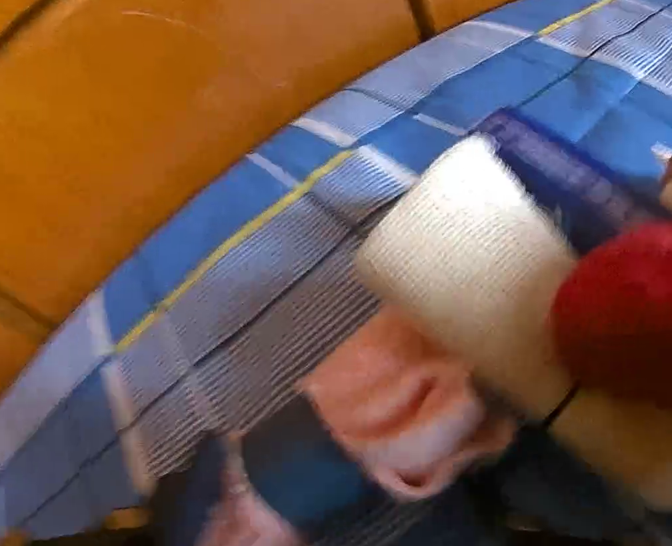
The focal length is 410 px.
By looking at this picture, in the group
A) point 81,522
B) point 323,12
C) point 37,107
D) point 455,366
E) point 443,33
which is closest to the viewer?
point 455,366

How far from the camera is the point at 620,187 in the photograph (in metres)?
0.090

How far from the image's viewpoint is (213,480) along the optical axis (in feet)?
0.299

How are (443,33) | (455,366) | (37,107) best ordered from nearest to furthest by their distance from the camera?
(455,366) → (37,107) → (443,33)

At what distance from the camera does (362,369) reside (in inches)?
3.97

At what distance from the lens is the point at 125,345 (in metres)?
0.195

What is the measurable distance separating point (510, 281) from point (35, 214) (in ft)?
0.855

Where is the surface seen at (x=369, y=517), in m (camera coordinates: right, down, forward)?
(0.011, 0.075, 0.112)

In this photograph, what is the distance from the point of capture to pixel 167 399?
164mm

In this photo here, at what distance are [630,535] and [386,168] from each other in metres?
0.186

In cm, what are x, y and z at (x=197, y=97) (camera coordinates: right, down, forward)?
(-8.6, -11.5, 23.6)

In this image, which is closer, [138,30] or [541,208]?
[541,208]

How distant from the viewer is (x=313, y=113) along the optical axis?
26.1 centimetres

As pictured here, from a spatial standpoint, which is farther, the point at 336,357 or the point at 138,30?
the point at 138,30

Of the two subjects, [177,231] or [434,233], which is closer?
[434,233]

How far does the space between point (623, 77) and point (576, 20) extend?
0.102m

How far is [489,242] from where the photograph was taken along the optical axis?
91mm

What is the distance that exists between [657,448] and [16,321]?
342 millimetres

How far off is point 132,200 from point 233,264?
10.6 cm

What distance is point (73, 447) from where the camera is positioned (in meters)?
0.168

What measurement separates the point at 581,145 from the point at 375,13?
7.32 inches

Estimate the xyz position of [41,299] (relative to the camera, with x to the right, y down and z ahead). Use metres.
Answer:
(-0.206, 0.011, 0.235)

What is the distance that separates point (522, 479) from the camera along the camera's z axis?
0.336ft
